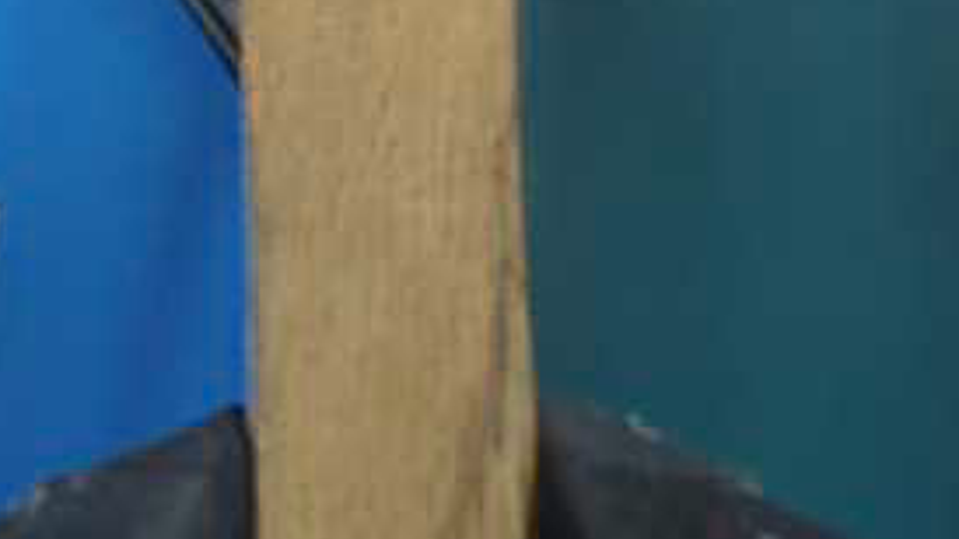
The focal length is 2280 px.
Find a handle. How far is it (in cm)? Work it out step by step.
Location: (383, 180)
Edge pixels: (250, 413), (533, 405)
Apparent span = sqrt((533 - 250)**2 + (413 - 405)**2) = 283 px
Real span ~ 1.8 cm
Distance from the camera = focal length * real span / apparent span = 2280 * 1.8 / 283 = 14.5 cm
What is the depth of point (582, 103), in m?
0.640
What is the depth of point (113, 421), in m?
0.582
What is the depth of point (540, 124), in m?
0.645
